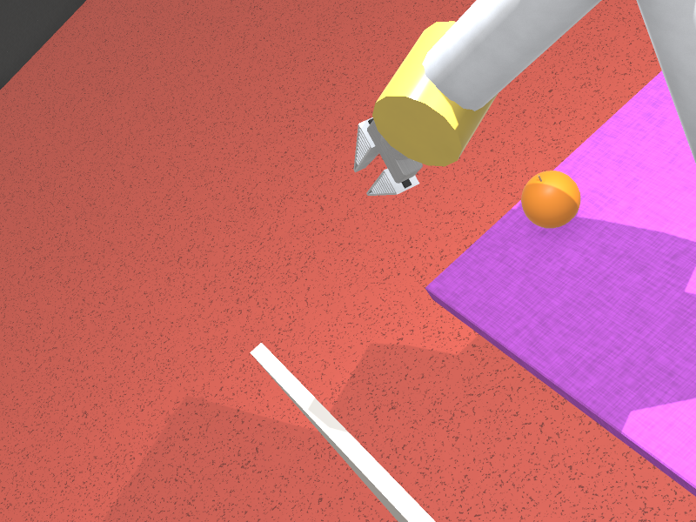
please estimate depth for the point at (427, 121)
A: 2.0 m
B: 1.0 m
B: 1.0 m
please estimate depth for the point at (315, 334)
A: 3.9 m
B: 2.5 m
B: 2.5 m
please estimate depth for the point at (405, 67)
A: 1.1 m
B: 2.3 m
A: 1.1 m
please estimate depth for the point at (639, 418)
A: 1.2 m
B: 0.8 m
A: 1.2 m
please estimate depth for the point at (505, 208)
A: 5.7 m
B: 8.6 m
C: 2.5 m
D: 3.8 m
C: 2.5 m
